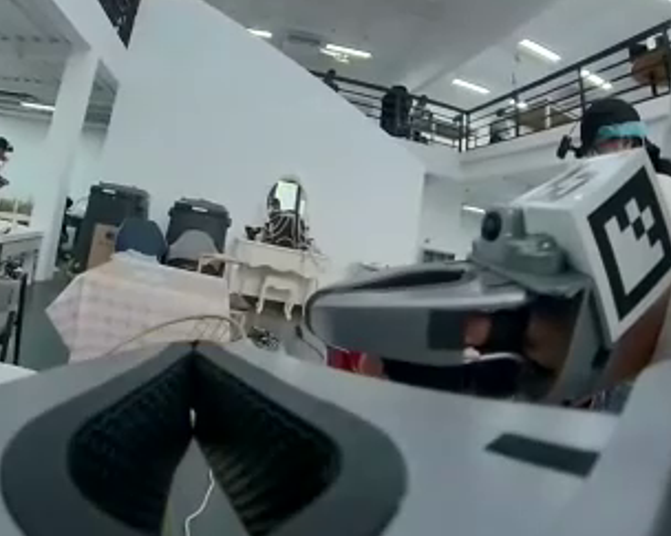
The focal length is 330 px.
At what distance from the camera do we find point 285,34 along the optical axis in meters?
7.09

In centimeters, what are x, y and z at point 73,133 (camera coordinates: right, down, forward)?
(-235.0, -119.0, 224.0)

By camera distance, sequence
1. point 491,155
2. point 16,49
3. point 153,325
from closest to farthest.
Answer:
point 153,325 < point 16,49 < point 491,155

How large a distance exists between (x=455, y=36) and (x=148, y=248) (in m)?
7.37

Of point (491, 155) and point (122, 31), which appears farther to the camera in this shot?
point (491, 155)

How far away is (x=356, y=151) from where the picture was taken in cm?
414.2

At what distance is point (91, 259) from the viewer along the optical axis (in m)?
2.44

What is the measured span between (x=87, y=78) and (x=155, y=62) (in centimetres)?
114.7

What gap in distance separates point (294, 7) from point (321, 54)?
65.26 inches

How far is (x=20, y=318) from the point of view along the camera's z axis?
3.252ft

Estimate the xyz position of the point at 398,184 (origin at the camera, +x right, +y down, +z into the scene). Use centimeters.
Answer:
(83.1, -103.5, 441.4)

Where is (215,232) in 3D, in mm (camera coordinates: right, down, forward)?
(-1094, -306, 2984)

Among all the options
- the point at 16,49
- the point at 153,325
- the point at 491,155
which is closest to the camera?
the point at 153,325

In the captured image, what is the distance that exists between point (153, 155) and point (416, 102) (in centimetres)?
519.8

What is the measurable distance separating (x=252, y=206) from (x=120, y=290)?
9.037 feet

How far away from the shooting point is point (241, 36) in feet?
11.14

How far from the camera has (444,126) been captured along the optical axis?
21.329ft

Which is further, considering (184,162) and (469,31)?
(469,31)

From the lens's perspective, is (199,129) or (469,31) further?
(469,31)

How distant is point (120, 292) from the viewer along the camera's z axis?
112.9 centimetres

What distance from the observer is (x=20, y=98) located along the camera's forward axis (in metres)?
3.45

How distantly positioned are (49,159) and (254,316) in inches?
103.67

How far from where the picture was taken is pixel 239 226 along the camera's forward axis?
3728 millimetres
